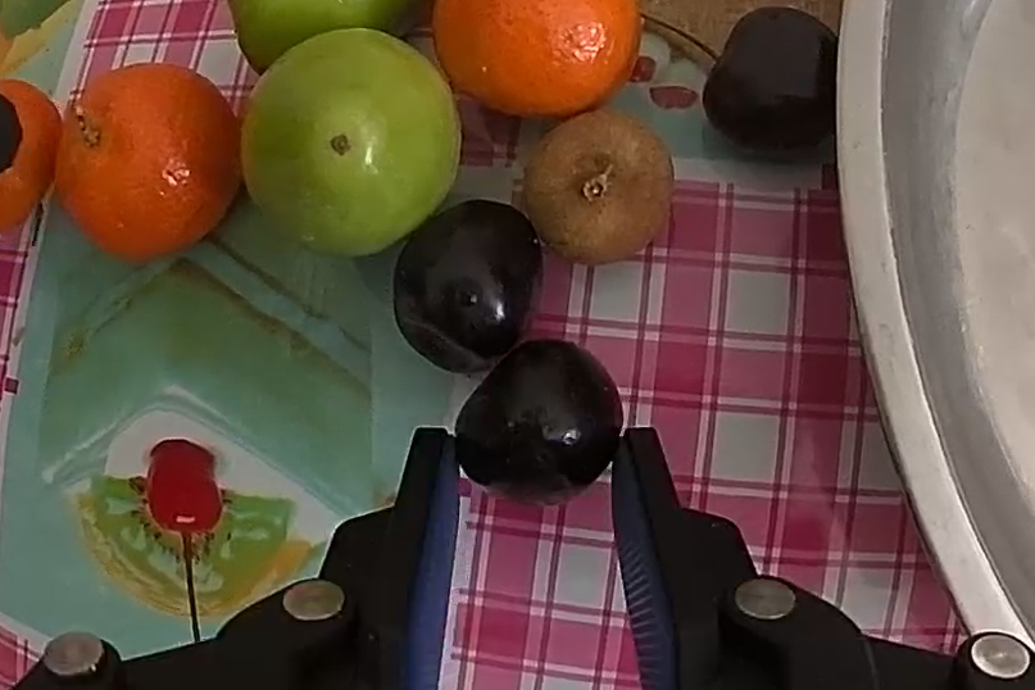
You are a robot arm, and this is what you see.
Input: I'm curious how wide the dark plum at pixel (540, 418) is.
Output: 0.027 meters
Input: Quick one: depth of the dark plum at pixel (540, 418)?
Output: 0.114 meters
